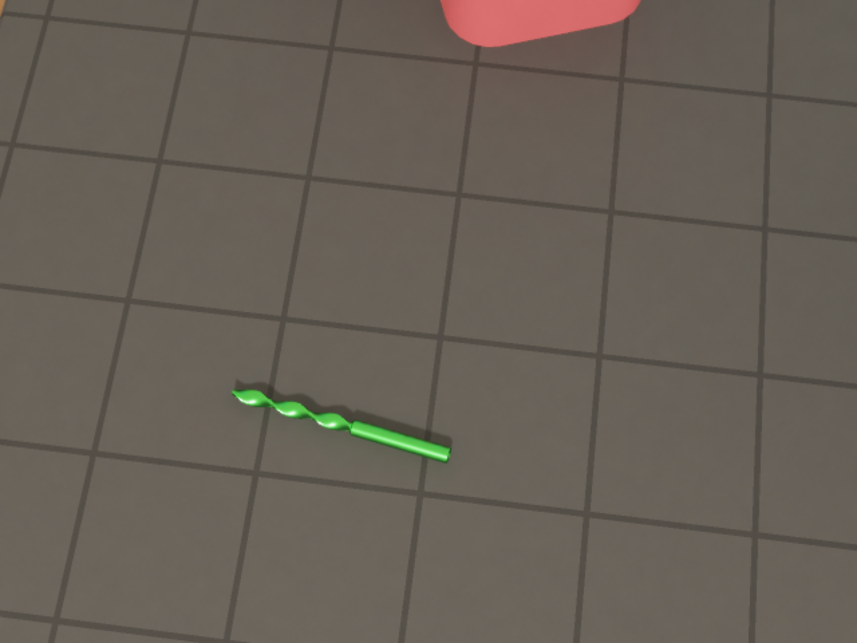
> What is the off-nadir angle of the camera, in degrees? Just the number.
20
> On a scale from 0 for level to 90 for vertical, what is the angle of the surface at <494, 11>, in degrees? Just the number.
90
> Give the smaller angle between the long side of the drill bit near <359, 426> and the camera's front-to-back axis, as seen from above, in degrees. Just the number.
73
